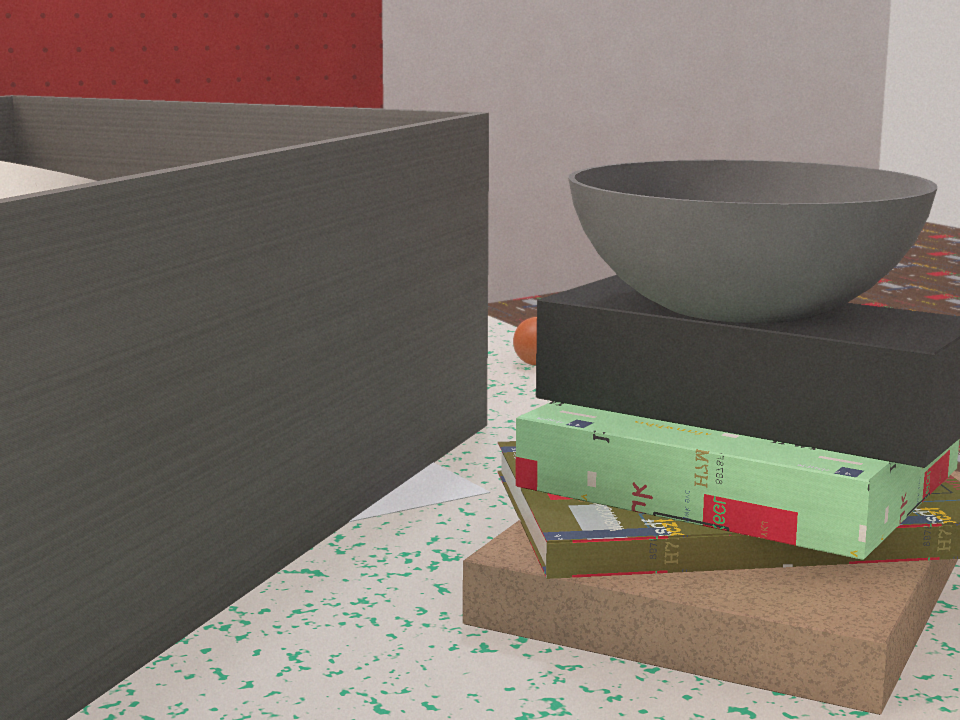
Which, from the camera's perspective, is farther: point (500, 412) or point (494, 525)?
point (500, 412)

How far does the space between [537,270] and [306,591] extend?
4049mm

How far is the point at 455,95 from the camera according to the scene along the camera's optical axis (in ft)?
14.475

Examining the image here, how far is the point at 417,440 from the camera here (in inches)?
36.18

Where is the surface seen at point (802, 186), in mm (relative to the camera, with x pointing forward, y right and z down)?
(795, 177, -95)

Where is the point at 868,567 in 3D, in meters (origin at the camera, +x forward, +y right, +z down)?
(0.687, 0.184, 0.098)

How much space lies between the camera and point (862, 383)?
0.663 m

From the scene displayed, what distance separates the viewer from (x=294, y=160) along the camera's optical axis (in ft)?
2.429

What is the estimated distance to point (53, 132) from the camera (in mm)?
1107

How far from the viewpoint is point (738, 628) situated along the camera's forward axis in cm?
63.7

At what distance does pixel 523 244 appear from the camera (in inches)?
185.04

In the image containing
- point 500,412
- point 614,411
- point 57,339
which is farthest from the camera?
point 500,412

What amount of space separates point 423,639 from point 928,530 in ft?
0.808

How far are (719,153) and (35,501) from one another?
4.808m

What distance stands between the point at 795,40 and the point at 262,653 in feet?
16.455

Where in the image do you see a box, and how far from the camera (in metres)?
[759,371], 0.690 metres

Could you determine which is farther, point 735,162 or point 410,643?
point 735,162

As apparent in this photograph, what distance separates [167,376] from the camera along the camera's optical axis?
2.144ft
